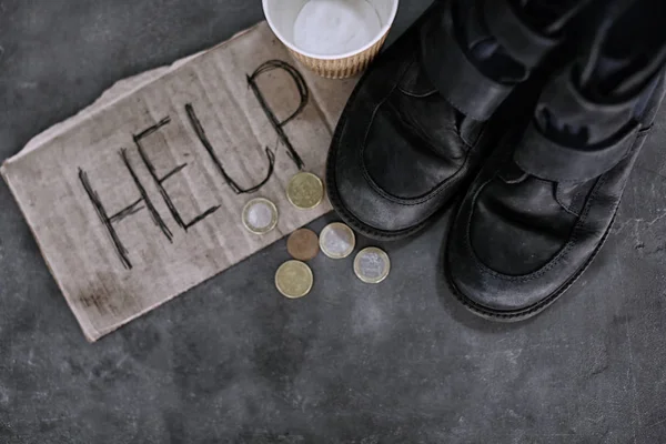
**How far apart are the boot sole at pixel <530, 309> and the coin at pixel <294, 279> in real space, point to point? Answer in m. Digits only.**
0.151

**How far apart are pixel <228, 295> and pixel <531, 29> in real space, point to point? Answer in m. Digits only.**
0.261

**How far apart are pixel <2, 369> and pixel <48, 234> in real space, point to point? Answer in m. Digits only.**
0.093

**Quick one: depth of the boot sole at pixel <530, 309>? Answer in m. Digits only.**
0.600

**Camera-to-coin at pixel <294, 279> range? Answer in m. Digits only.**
0.629

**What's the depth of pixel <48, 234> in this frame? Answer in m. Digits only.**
0.638

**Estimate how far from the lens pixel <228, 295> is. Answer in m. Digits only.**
0.634

